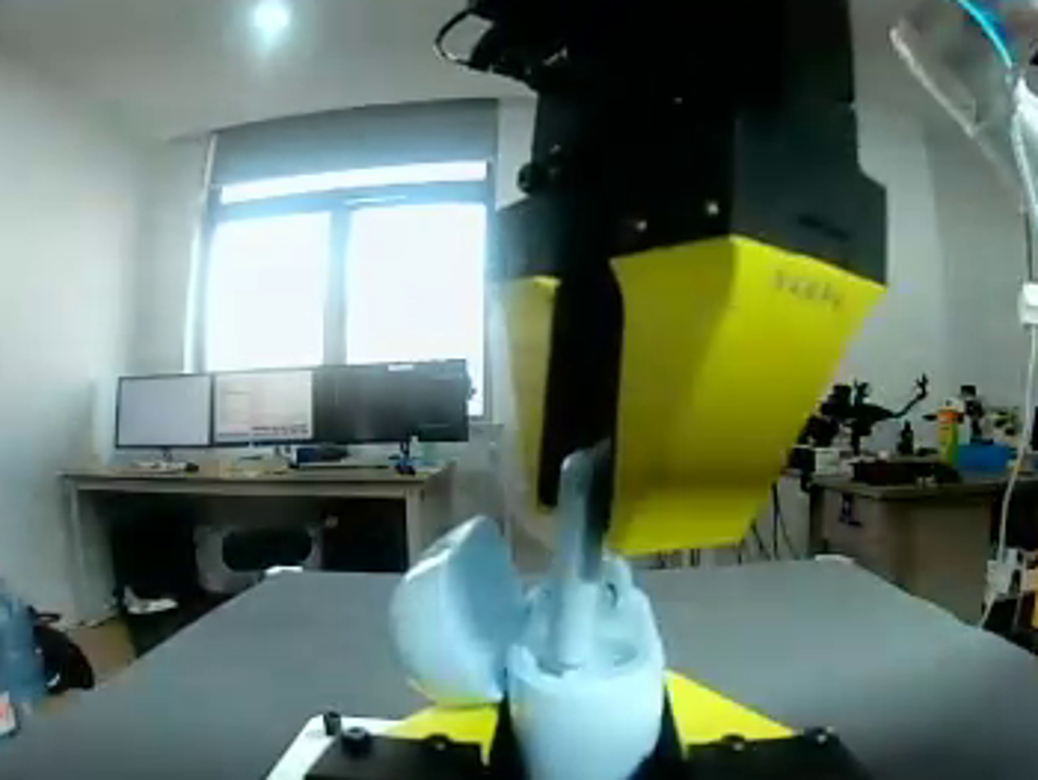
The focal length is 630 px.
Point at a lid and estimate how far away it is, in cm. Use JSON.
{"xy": [452, 612], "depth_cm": 8.8}
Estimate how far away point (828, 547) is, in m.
1.749
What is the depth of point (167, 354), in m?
2.581
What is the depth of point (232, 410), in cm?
233.7
